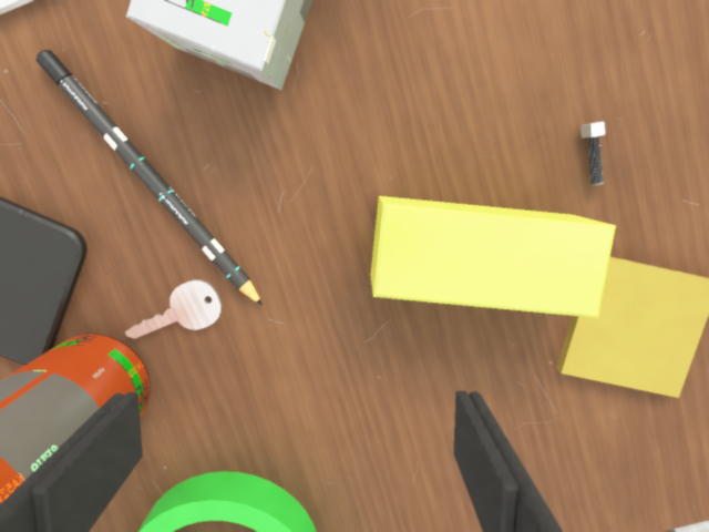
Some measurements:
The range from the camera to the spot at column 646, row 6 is 23.4 centimetres.
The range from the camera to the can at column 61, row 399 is 20.2 centimetres.
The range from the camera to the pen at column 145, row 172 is 24.1 centimetres.
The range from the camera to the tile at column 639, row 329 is 25.5 centimetres.
